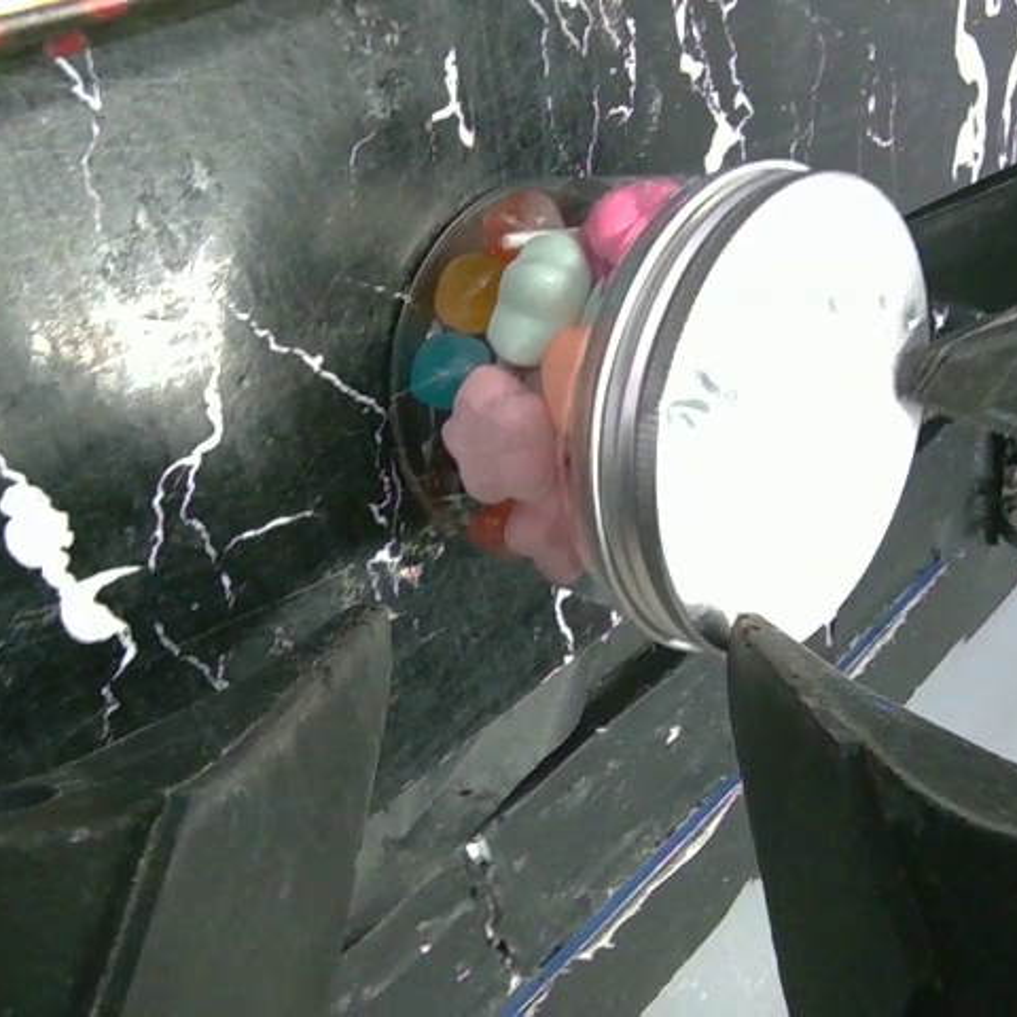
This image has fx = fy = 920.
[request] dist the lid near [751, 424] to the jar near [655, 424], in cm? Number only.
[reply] 2.1
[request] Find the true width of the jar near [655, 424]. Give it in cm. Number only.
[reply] 9.3
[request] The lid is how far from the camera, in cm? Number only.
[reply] 14.0
